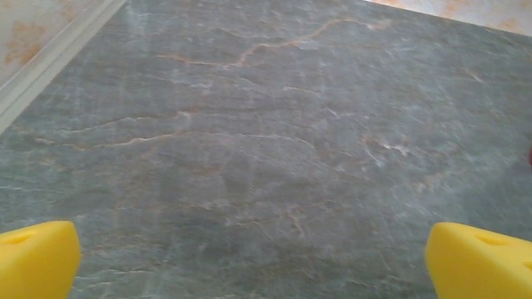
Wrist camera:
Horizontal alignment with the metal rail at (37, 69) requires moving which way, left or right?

left

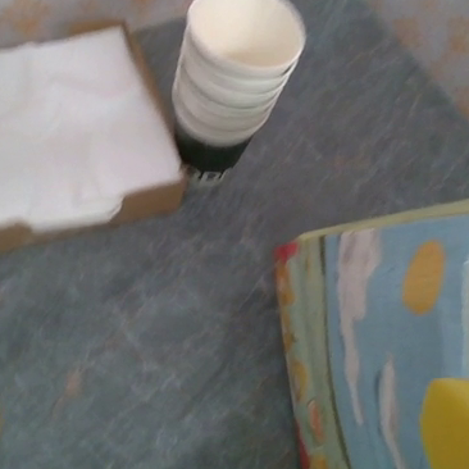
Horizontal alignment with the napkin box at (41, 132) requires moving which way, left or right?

left

